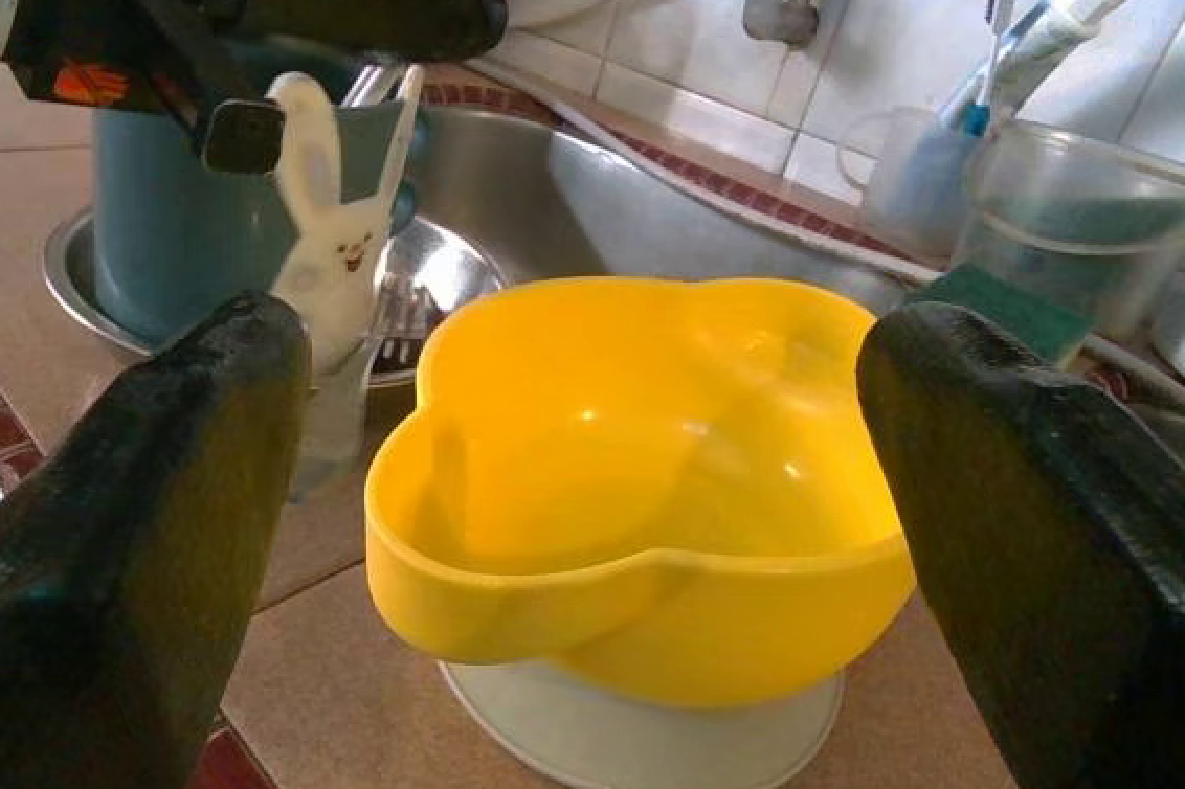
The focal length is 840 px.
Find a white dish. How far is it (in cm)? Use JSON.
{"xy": [639, 741], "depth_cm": 16.1}
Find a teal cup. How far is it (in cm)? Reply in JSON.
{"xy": [204, 212], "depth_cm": 21.5}
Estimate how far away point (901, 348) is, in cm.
9.3
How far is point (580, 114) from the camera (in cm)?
69.8
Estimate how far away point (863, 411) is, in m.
0.104
